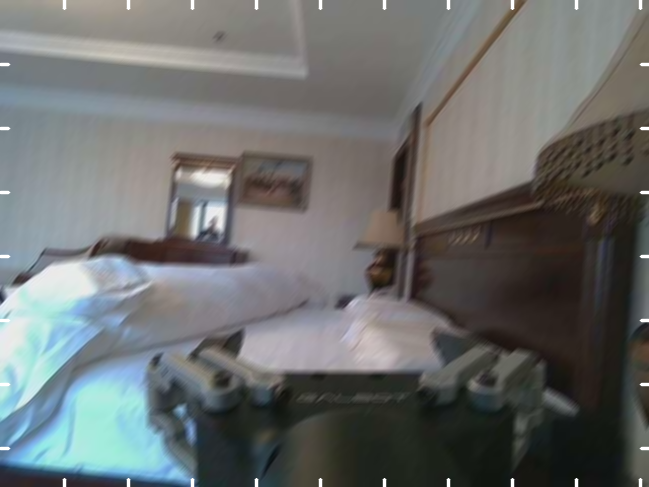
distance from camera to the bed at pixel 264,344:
4.5 feet.
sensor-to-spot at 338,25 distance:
9.0 feet.
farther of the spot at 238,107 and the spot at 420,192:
The spot at 238,107.
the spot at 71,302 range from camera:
3.0 feet.
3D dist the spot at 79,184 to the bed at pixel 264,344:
13.7 feet.
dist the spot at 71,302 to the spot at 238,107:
12.9 feet.
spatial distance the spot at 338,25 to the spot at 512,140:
5.9 feet.
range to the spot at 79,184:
14.8 feet.
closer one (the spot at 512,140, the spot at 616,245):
The spot at 616,245.
